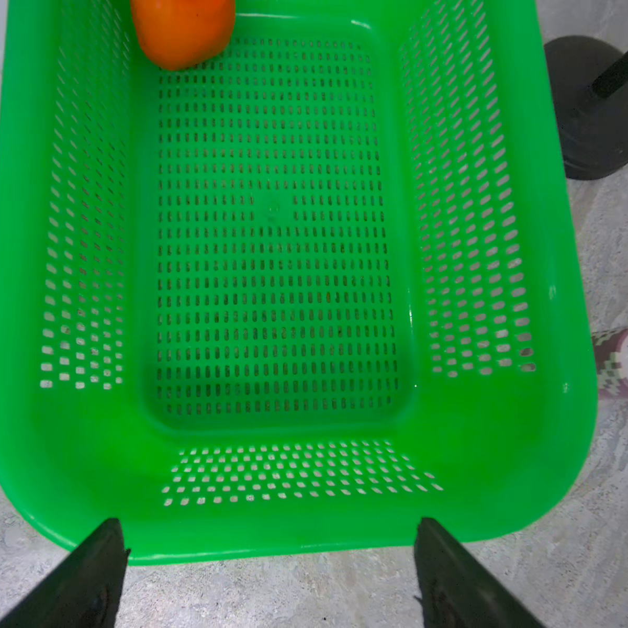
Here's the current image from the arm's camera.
What is the forward (approach-axis) distance from the jaw tips to the green basket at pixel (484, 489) in millimeters? Answer in a sentence. Counting only the direction the gripper points, the green basket is ahead of the jaw tips by 51 mm.
what sideways move puts the gripper in line with the green basket in millimeters? Answer in a sentence. The side-to-side move that centers the gripper on the green basket is 98 mm right.
